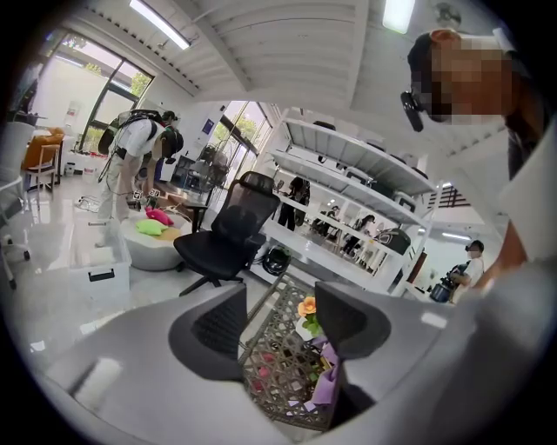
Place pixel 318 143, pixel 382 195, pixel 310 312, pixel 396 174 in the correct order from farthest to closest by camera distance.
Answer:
pixel 318 143
pixel 396 174
pixel 382 195
pixel 310 312

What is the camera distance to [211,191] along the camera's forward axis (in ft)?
5.632

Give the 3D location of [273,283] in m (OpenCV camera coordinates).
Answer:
(-0.027, 0.271, 0.534)

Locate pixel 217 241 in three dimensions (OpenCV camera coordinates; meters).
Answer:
(-0.537, 0.171, 1.051)

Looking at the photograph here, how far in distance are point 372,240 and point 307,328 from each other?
1.133m

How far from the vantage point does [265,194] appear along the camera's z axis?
3.937ft

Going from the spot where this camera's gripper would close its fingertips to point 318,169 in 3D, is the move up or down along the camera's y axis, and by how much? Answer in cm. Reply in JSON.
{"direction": "up", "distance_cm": 55.6}

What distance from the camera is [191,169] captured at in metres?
2.590

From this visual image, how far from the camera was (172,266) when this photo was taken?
3.169ft

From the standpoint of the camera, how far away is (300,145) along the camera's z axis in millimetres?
1766

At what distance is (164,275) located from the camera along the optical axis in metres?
0.880

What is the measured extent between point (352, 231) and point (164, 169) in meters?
3.944

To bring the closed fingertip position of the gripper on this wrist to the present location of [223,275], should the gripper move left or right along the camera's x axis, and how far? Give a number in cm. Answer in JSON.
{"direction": "left", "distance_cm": 35.8}

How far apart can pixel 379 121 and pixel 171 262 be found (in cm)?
313.4

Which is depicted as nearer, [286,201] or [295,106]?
[286,201]

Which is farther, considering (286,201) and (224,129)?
(224,129)

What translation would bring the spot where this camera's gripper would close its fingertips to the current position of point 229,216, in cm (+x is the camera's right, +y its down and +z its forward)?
(-47.3, -9.4, 104.7)

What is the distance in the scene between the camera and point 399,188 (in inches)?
54.06

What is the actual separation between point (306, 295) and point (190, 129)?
4422 millimetres

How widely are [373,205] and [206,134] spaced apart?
15.113 feet

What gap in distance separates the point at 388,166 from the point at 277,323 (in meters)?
1.682

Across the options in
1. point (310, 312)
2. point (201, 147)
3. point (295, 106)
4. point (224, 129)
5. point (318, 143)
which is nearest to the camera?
point (310, 312)

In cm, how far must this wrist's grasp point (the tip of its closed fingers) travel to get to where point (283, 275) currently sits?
56.2

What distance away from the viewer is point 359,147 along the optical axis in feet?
3.655

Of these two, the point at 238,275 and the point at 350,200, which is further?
the point at 350,200

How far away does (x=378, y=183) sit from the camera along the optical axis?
119.2 centimetres

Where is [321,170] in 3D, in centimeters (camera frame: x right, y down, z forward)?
(39.8, -48.5, 118.0)
